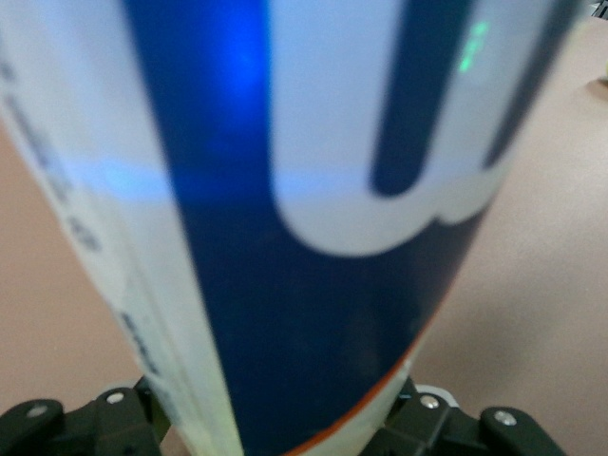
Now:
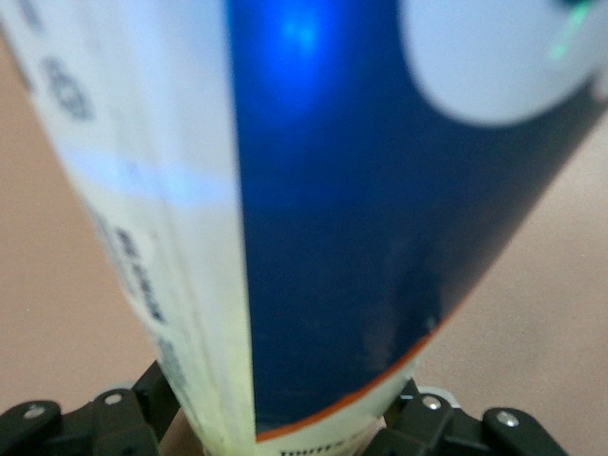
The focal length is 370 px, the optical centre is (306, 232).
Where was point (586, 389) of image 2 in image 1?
[594, 428]
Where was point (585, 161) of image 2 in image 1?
[588, 192]
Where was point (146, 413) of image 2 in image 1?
on the gripper
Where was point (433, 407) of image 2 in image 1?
on the gripper
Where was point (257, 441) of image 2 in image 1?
out of view
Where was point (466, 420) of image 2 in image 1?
on the gripper
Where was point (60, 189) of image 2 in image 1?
hidden
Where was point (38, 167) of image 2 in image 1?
hidden
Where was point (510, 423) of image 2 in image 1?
on the gripper
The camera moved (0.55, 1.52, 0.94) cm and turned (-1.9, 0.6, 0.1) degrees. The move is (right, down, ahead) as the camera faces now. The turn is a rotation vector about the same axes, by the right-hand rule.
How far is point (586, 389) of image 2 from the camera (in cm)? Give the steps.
Same point in image 1: (594, 428)
Lens distortion: small
Corrected for the turn = (594, 428) rotated by (1.9, -0.6, -0.1) degrees = (583, 411)
Parallax in y = 411 − 389 = 22 px
Pixels from centre = 411 − 232 = 179 px
Depth = (focal length × move down − pixels from centre × move ahead) ÷ parallax = (370 × 1.52 − 179 × 0.94) ÷ 22 = (562.4 − 168.26) ÷ 22 = 394.14 ÷ 22 = 17.9 cm
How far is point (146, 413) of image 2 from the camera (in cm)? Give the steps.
Same point in image 1: it moves with the camera, so can't triangulate
Depth by eye ≈ 11.4 cm
